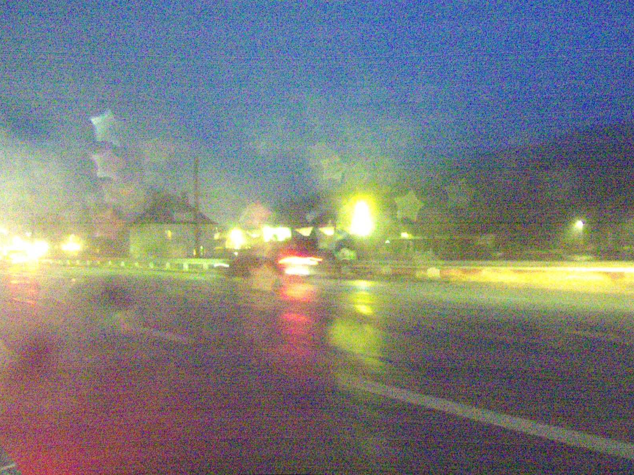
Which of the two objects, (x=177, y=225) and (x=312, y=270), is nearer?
(x=312, y=270)

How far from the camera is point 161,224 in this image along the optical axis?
72318mm

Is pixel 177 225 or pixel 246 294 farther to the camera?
pixel 177 225

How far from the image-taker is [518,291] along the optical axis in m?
11.8

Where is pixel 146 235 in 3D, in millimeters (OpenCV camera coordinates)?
(-32944, -307, 74081)

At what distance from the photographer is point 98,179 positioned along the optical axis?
2717mm

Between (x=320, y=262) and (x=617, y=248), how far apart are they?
12005 millimetres

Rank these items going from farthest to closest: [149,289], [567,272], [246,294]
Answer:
[567,272] > [149,289] > [246,294]

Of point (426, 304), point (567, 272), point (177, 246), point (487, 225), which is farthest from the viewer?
point (177, 246)

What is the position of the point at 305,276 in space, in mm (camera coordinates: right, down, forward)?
(-440, 1402, 14602)

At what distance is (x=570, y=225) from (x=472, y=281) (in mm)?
77653

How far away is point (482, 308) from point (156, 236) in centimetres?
7182

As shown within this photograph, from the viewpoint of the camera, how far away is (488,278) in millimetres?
14701

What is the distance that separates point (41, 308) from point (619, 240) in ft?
64.8

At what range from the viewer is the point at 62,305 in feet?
32.0

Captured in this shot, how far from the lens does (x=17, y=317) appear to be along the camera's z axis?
8.18m

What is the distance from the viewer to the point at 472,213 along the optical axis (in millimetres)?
53895

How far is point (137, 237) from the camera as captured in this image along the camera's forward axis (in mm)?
77041

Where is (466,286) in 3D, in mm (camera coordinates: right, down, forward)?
(4770, 1540, 13043)

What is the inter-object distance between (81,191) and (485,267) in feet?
47.2

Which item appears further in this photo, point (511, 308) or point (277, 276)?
point (277, 276)

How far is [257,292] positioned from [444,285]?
6236 millimetres

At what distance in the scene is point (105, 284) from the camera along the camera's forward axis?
1604 centimetres
